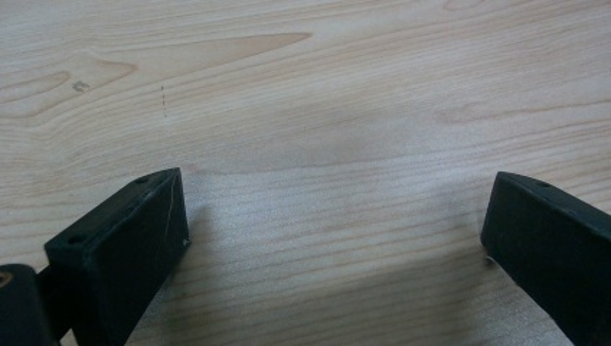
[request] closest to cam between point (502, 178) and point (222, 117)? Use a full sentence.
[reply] Depth-wise, of point (502, 178) and point (222, 117), the nearer is point (502, 178).
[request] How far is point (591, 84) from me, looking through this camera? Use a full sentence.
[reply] In camera coordinates, point (591, 84) has a depth of 0.121 metres.
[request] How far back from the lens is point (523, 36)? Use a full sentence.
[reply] Point (523, 36) is at a depth of 0.133 metres.
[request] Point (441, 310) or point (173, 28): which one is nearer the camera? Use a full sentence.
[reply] Of point (173, 28) and point (441, 310), the one nearer the lens is point (441, 310).
